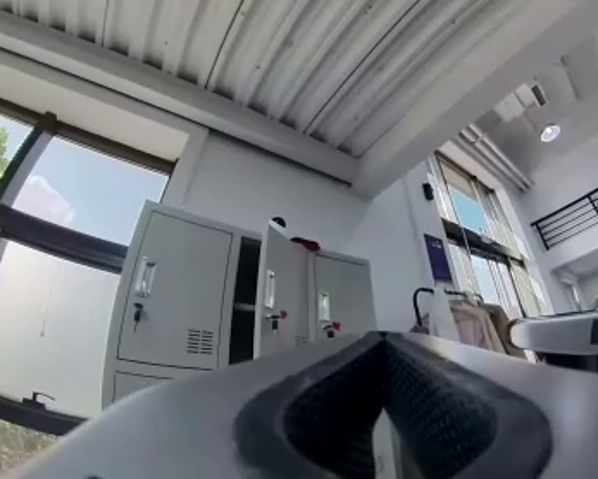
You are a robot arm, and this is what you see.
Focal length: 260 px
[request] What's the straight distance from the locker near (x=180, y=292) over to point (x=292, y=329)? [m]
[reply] 0.354 meters
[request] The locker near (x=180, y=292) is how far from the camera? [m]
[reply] 0.751 meters
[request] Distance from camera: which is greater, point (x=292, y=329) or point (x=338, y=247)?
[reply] point (x=338, y=247)
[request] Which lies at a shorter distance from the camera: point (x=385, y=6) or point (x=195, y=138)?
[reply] point (x=385, y=6)
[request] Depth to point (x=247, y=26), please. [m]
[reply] 1.184 meters
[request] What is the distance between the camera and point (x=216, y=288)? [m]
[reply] 0.805 meters
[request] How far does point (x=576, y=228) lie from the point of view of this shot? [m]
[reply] 3.417 meters
